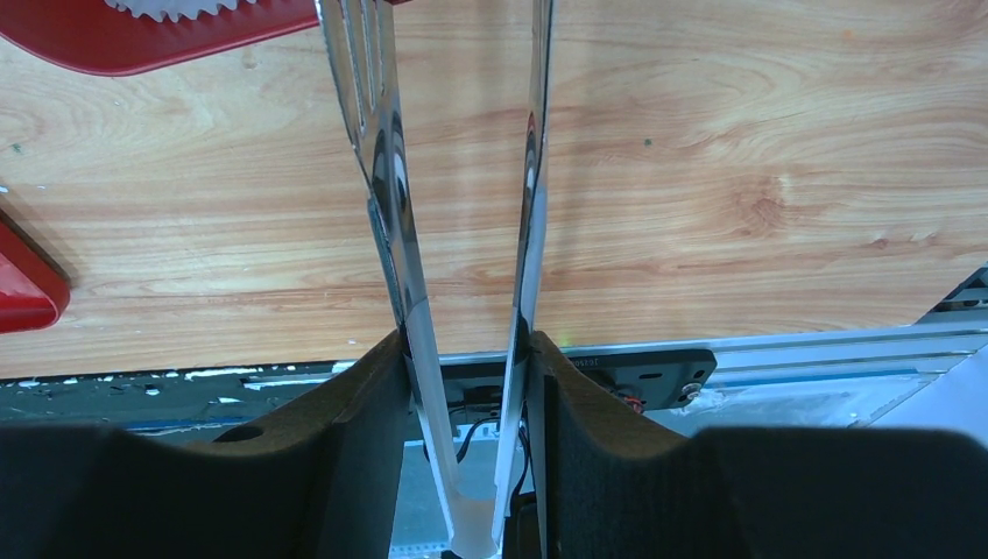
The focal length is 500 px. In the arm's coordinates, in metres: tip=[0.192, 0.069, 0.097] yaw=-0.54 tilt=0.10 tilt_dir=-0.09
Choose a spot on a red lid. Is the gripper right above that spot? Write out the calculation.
Red lid: at (32, 284)
Where the gripper would land: (457, 174)
Offset right in the image ≈ -0.196 m
Offset up in the image ≈ -0.046 m
Image right, in the arm's axes = (cos(yaw), sin(yaw)) = (cos(-0.54), sin(-0.54)) = (0.858, -0.514)
Image up, in the arm's axes = (-sin(yaw), cos(yaw)) = (0.514, 0.858)
Move = offset right × image right + offset up × image up = -0.196 × (0.858, -0.514) + (-0.046) × (0.514, 0.858) = (-0.192, 0.061) m
Target = tip + move = (0.192, 0.069) + (-0.192, 0.061) = (0.000, 0.130) m
Distance to move = √((-0.192)² + 0.061²) = 0.201 m
Lined up (within 0.02 m)? 0.201 ≥ 0.02, so no
